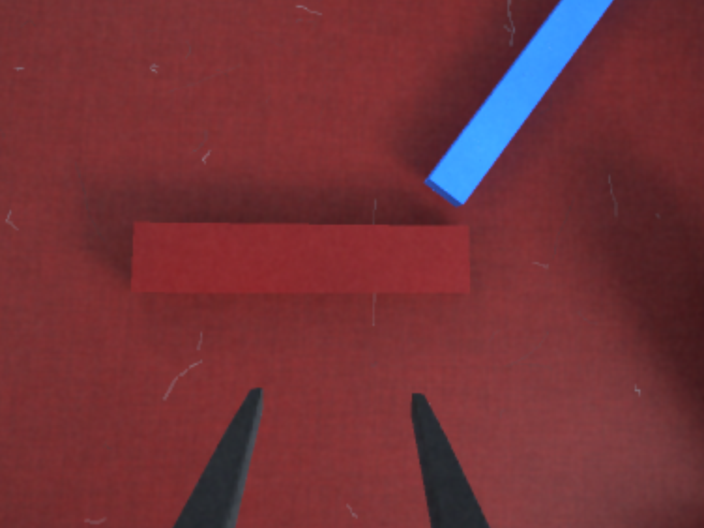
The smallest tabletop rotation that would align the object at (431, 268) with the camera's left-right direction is 0 degrees.
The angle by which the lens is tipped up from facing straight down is 7 degrees.
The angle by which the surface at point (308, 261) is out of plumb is 90 degrees.
